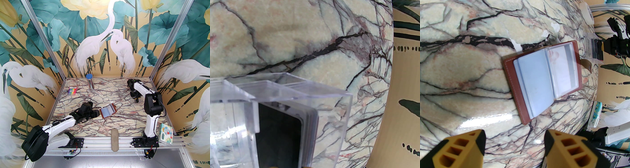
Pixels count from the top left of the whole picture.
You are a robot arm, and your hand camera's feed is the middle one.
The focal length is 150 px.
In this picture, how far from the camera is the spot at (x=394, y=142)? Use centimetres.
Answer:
I'd say 33.5 centimetres.
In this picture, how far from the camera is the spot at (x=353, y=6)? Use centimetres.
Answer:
I'd say 17.1 centimetres.
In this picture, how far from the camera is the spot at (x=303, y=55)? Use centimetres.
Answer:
I'd say 14.8 centimetres.
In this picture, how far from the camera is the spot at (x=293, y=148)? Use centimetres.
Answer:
I'd say 8.9 centimetres.
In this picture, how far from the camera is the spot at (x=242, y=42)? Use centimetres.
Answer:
I'd say 11.2 centimetres.
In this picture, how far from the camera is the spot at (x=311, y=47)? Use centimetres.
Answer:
I'd say 15.2 centimetres.
